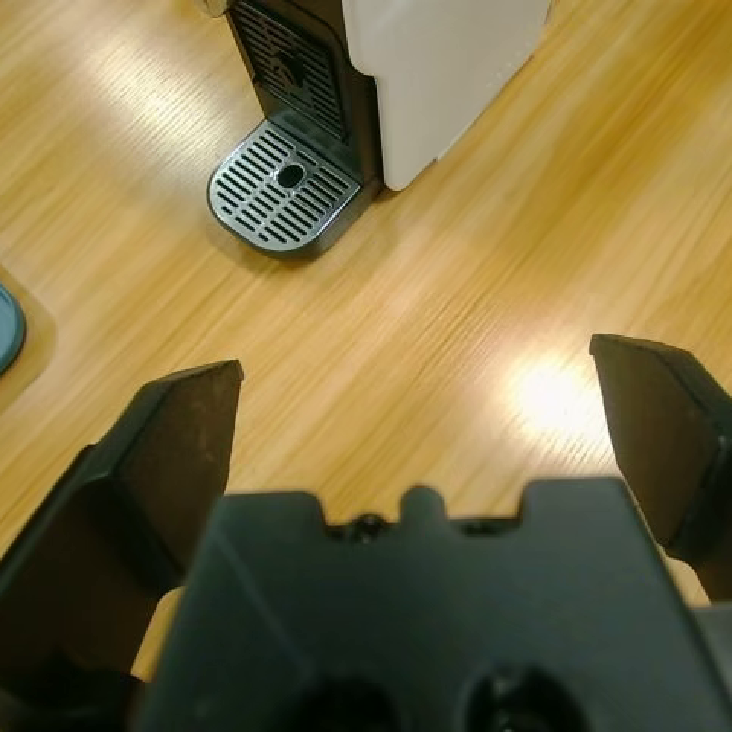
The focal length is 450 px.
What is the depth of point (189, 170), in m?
0.32
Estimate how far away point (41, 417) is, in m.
0.28
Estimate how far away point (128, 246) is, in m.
0.31
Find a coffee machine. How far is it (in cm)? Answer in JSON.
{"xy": [368, 84], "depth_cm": 22.7}
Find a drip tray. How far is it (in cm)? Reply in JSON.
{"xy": [276, 194], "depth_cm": 29.0}
